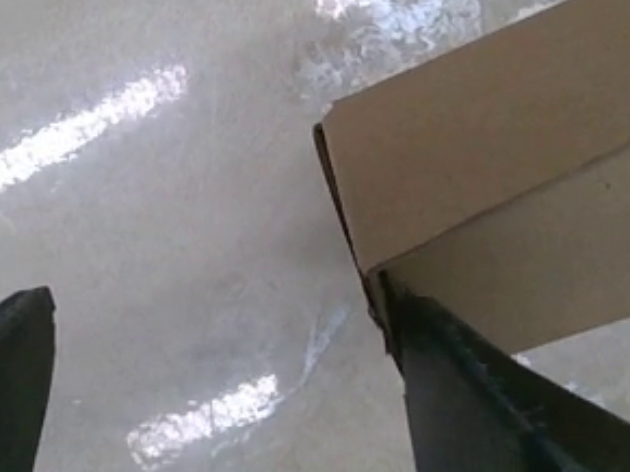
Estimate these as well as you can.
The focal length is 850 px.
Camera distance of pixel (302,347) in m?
Roughly 0.253 metres

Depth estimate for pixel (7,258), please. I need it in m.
Roughly 0.257 metres

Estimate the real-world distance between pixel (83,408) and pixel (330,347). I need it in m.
Roughly 0.080 metres

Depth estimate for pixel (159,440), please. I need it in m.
Roughly 0.262 metres

